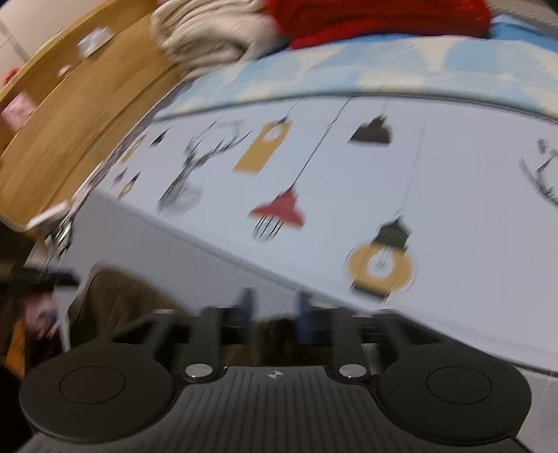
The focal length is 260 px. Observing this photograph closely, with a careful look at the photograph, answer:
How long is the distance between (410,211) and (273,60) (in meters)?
0.651

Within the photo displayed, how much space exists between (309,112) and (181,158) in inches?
11.74

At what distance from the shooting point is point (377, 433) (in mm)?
36

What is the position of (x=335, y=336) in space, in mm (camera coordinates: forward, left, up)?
(74, -18, -31)

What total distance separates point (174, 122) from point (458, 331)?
0.845 meters

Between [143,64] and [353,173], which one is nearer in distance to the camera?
[353,173]

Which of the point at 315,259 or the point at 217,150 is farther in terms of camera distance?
the point at 217,150

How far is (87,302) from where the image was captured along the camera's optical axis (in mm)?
312

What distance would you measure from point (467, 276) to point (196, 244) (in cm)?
33.3

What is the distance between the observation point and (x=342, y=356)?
0.062m

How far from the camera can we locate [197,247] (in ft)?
1.153

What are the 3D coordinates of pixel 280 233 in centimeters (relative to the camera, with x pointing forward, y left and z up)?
(30.0, -0.4, 0.1)

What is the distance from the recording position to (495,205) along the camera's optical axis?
0.193 metres

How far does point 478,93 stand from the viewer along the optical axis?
0.864ft

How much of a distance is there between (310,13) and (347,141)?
1.596ft

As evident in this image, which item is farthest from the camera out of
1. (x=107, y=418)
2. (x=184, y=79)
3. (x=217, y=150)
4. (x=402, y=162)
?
(x=184, y=79)

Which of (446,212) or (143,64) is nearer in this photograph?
(446,212)

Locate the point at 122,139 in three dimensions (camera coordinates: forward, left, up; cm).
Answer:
(91.5, 65.4, 40.4)

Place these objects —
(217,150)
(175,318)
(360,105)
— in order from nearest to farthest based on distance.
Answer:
(175,318), (360,105), (217,150)

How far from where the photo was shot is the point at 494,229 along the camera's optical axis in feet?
0.605

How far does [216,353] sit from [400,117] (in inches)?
14.73

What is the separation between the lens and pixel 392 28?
439 mm

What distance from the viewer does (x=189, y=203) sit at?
42.3 cm
